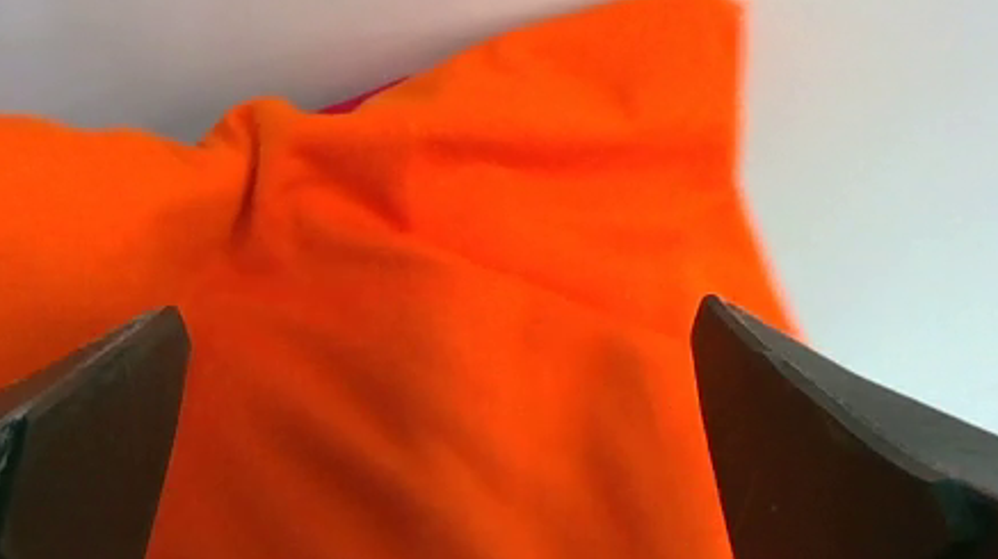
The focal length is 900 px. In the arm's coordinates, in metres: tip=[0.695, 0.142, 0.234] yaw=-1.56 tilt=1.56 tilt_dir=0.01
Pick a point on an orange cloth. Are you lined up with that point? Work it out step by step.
Orange cloth: pixel (441, 544)
Spot straight below the gripper: (406, 386)
Gap right in the picture ≈ 0.009 m
Gap up in the picture ≈ -0.027 m
Picture right, in the arm's axes = (cos(yaw), sin(yaw)) = (cos(-1.56), sin(-1.56)) = (0.011, -1.000)
Picture up, in the arm's axes = (-sin(yaw), cos(yaw)) = (1.000, 0.011)
Move = gap right × picture right + gap up × picture up = 0.009 × (0.011, -1.000) + (-0.027) × (1.000, 0.011) = (-0.027, -0.009) m
Goal = tip + move = (0.695, 0.142) + (-0.027, -0.009) = (0.668, 0.133) m
Distance to move = √((-0.027)² + (-0.009)²) = 0.028 m
Lined up (within 0.02 m)? 0.028 ≥ 0.02, so no
